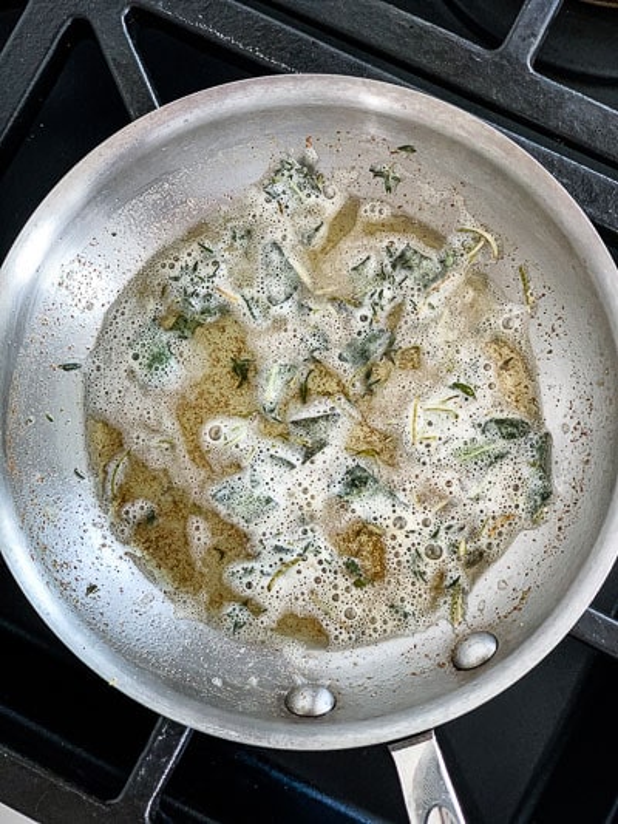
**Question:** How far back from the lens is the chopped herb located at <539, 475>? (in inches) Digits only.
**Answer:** 30.3

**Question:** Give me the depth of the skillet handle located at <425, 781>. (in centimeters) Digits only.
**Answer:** 72.8

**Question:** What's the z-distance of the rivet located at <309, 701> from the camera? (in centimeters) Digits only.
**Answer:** 76.3

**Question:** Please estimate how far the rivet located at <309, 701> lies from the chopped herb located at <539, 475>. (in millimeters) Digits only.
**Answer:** 130

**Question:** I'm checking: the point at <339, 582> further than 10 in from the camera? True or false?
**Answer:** True.

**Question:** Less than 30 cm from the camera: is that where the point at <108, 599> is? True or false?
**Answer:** False.

